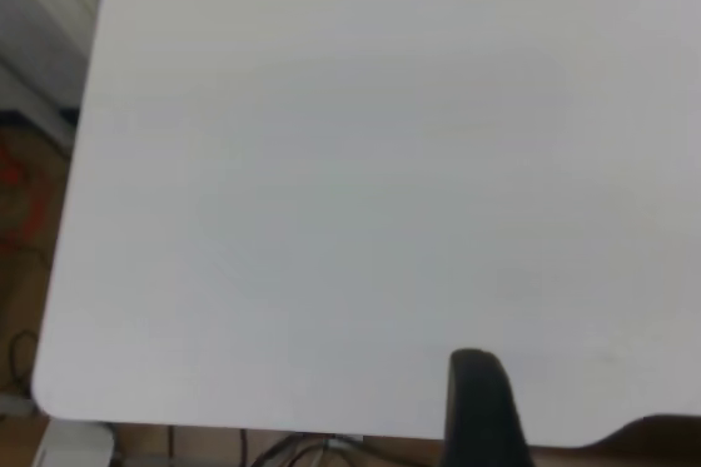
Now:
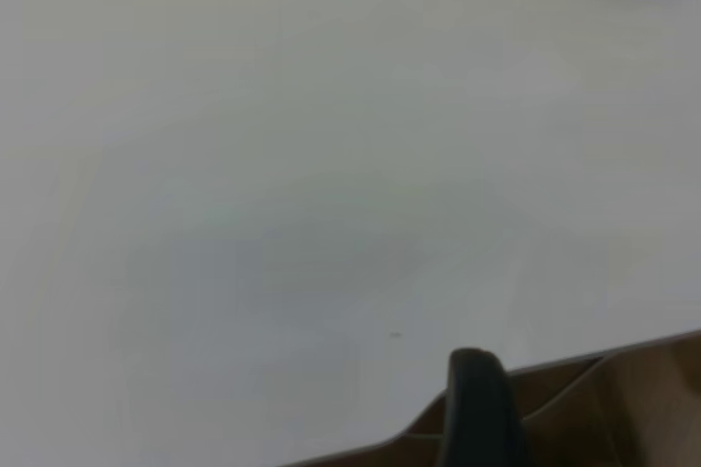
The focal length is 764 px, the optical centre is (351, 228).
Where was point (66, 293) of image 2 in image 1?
[332, 250]
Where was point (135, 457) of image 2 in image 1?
[369, 401]
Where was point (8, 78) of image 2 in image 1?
[309, 44]
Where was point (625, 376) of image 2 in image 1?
out of view
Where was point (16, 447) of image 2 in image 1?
[278, 368]
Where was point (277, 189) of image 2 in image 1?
[527, 195]
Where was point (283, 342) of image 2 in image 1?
[507, 337]
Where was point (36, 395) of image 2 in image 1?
[299, 329]
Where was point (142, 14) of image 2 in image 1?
[433, 0]
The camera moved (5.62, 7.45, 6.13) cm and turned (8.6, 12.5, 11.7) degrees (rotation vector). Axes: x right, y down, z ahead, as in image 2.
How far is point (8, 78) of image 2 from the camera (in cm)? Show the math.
Same point in image 1: (309, 44)
Lens distortion: small
With the camera's turn undone = (309, 44) rotated by (-8.6, -12.5, -11.7) degrees = (115, 186)
Shift in y = 186 - 78 = 108 px
Pixels from centre = 186 - 228 = -42 px
Depth = (focal length × move down - pixels from centre × move ahead) / shift = (764 × 7.45 - (-42) × 6.13) / 108 = (5691.8 - (-257.46)) / 108 = 5949.26 / 108 = 55.1 cm
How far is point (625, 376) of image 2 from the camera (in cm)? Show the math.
Same point in image 1: out of view, so can't triangulate
Depth ≈ 145.1 cm
